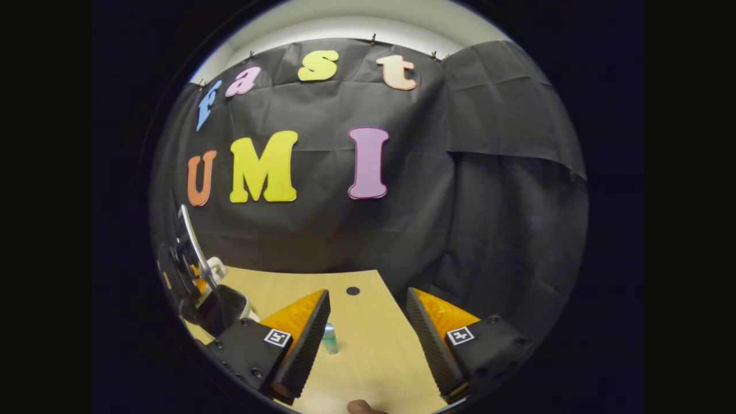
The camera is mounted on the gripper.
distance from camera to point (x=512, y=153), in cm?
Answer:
53.9 cm
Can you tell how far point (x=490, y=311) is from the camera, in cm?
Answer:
65.4 cm
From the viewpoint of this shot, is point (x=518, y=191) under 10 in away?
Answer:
no
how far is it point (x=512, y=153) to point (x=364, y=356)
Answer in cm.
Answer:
96.1 cm
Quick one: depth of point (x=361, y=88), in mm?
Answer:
628 mm
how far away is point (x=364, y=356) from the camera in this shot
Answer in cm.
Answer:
40.3 cm
